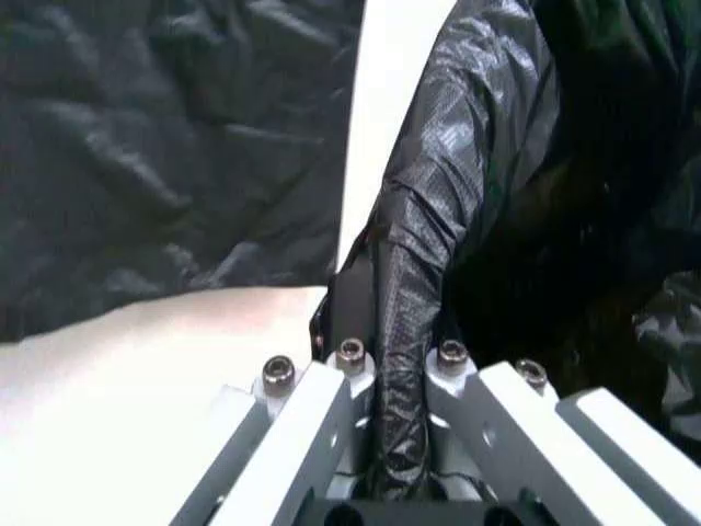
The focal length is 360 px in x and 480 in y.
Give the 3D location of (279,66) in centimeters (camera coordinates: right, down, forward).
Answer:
(-6.5, -14.3, 34.1)

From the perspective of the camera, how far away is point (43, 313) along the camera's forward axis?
250 mm

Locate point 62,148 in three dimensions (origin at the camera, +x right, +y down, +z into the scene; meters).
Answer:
(-0.193, -0.060, 0.241)

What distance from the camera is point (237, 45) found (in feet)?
1.036

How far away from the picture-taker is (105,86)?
25.7 centimetres

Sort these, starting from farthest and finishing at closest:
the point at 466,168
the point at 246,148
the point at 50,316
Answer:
1. the point at 246,148
2. the point at 50,316
3. the point at 466,168

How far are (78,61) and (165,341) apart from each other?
197mm

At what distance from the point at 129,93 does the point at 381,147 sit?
32.7 centimetres

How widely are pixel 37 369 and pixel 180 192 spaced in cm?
15.3

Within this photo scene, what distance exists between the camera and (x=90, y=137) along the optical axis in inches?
10.05

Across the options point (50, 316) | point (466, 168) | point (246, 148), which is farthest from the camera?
point (246, 148)

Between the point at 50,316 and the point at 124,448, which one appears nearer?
the point at 50,316

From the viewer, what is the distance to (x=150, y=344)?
34.5cm

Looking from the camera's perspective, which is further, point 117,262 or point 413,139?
point 117,262

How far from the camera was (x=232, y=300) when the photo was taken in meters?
0.399

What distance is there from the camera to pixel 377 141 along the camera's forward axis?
0.509 m

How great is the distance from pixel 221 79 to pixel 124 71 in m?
0.078

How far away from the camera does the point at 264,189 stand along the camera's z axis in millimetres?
368

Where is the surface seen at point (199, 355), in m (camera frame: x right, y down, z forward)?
(-0.159, 0.073, 0.385)

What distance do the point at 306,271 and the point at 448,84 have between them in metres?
0.300

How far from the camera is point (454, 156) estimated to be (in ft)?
0.375

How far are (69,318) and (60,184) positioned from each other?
7.8 cm

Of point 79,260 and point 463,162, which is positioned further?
point 79,260
